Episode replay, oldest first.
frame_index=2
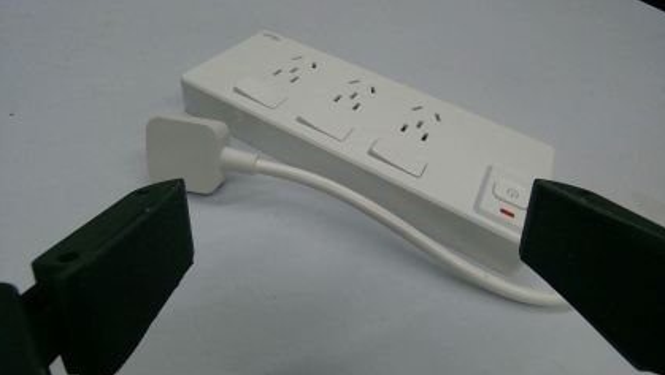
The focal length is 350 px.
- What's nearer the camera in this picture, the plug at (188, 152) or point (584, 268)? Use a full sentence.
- Of the plug at (188, 152) and point (584, 268), the camera is closer to point (584, 268).
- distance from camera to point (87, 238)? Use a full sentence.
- The camera's distance to point (87, 238) comes out to 6.3 centimetres.
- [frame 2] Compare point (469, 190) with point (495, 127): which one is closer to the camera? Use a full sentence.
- Comparing how far point (469, 190) and point (495, 127) are from the camera, the nearer is point (469, 190).
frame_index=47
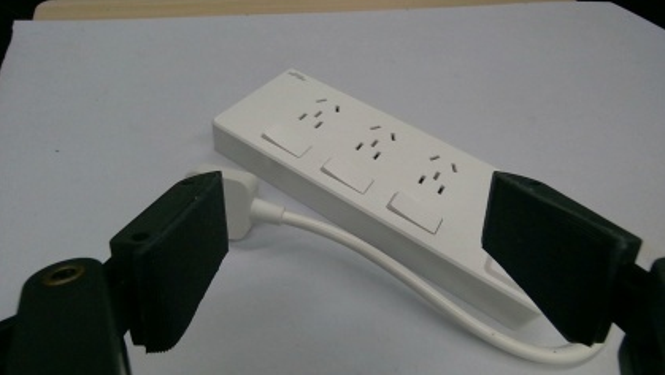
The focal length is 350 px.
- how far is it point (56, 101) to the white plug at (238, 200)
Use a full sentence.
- The distance from point (56, 101) to the white plug at (238, 200) is 17.4 centimetres.
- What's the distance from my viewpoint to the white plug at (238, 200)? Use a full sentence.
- The camera is separated from the white plug at (238, 200) by 17.5 centimetres.
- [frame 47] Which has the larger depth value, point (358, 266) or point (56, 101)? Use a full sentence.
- As for point (358, 266) and point (56, 101), the farther away is point (56, 101).
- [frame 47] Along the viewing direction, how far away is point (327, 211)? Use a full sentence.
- The z-distance from the camera to point (327, 211) is 20.3 centimetres.
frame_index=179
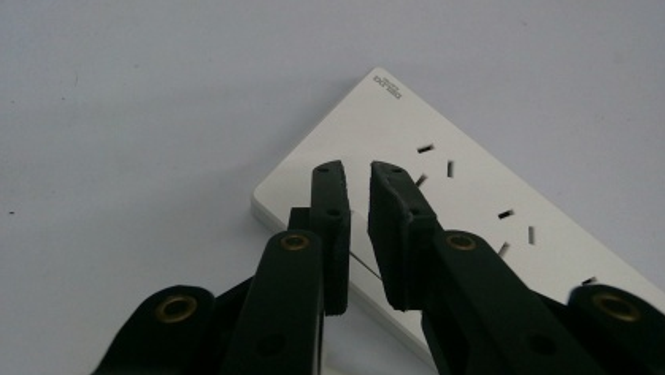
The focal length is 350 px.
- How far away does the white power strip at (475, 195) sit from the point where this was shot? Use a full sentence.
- In this image, the depth of the white power strip at (475, 195) is roughly 14.5 centimetres.
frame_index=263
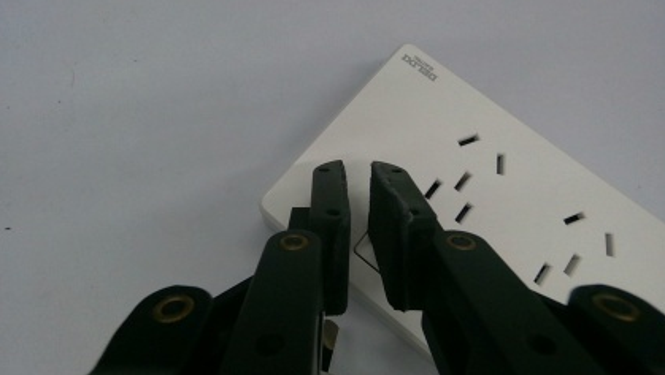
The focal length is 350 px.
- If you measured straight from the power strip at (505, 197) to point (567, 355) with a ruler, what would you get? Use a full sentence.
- The segment joining the power strip at (505, 197) and point (567, 355) has a length of 7.6 centimetres.
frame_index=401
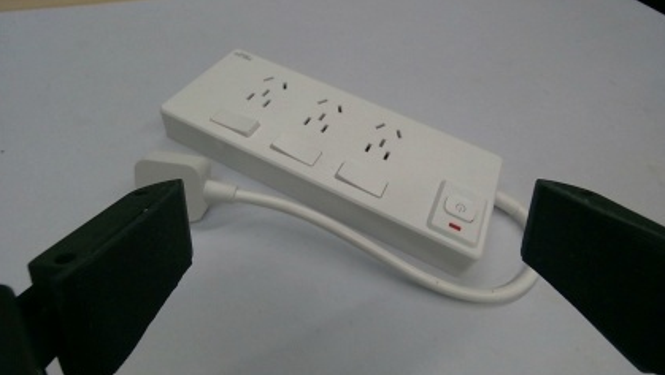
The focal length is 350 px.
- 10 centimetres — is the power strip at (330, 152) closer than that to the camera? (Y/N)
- N.
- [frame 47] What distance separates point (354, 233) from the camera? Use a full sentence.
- Seen from the camera, point (354, 233) lies at a depth of 20.1 centimetres.
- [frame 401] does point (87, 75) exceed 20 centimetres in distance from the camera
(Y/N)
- Y.
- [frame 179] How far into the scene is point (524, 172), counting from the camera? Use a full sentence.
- The depth of point (524, 172) is 18.1 centimetres.
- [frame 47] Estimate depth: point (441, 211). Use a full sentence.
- The distance between the lens and point (441, 211) is 19.3 centimetres.
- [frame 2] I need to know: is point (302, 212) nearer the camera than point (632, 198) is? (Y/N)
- Y.
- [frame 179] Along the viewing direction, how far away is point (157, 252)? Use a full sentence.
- Point (157, 252) sits 14.2 centimetres from the camera.
